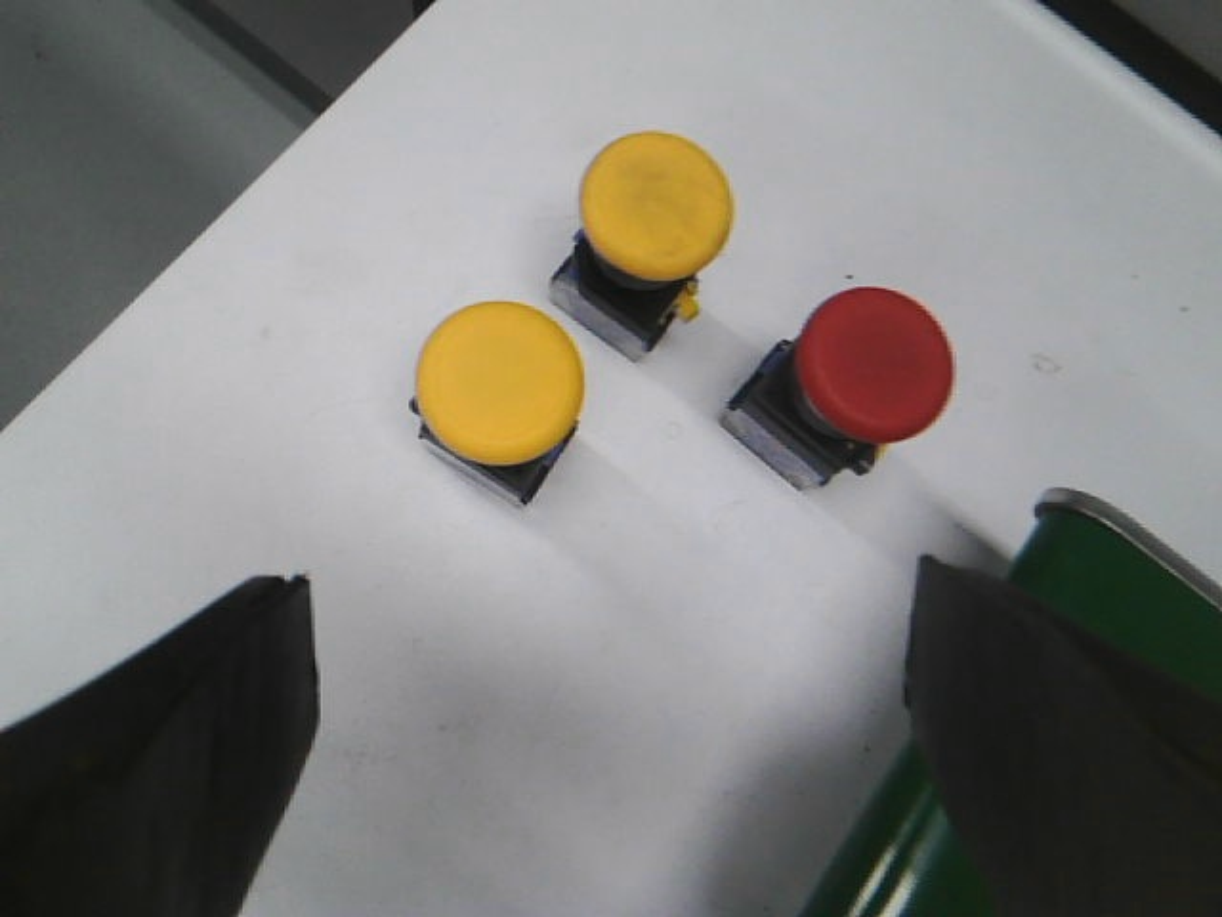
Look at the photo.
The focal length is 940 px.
<question>Tap the yellow button at pixel (499, 371) on its right side, camera view. Does the yellow button at pixel (499, 371) end up closer or farther, relative to the red button at pixel (871, 354)?</question>
<answer>Farther</answer>
<question>Seen from behind a backlit sign showing this photo, does the yellow button at pixel (499, 371) appear to the left or right of the red button at pixel (871, 354)?</question>
<answer>Right</answer>
